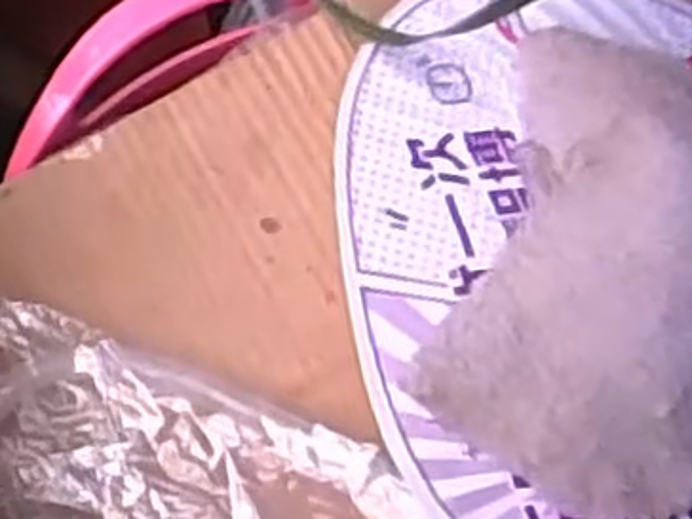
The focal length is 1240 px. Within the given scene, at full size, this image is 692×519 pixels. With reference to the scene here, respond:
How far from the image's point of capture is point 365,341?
1.574 feet

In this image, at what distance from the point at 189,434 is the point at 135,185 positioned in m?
0.115

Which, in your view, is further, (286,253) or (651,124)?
(286,253)

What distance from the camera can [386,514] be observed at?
499 millimetres

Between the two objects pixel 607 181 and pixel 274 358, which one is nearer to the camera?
pixel 607 181

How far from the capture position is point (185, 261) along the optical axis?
0.555 metres

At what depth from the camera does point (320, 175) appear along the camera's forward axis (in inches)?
21.80

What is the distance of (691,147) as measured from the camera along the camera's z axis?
47.8 cm

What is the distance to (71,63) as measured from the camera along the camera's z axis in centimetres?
54.9

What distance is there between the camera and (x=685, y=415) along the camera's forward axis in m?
0.472

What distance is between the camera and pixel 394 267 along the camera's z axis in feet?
1.609

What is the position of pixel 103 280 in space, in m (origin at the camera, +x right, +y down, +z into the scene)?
(-0.109, 0.010, 0.555)

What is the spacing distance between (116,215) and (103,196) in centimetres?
1.1

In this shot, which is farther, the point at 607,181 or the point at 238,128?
the point at 238,128

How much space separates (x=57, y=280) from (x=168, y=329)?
5.5 cm

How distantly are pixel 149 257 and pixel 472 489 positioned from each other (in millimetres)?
177

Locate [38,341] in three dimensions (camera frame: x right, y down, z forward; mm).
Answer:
(-133, 36, 529)

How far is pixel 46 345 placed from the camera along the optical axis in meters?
0.529

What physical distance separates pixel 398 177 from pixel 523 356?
89mm

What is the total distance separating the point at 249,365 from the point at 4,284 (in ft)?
0.385

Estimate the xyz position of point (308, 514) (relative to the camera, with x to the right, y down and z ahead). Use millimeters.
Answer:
(-17, 106, 529)
